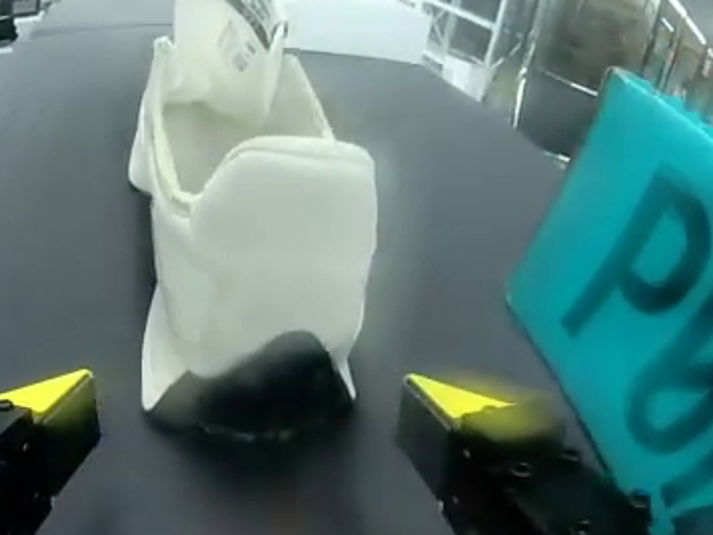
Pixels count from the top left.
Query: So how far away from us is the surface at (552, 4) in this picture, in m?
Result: 2.784 m
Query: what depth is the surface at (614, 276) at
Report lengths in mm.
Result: 193 mm
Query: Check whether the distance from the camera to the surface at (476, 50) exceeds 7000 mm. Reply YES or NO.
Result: NO
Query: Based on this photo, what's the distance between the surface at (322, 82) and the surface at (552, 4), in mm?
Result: 3479 mm
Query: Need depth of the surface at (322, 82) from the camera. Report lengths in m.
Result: 0.485 m
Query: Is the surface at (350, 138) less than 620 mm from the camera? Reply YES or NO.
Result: YES
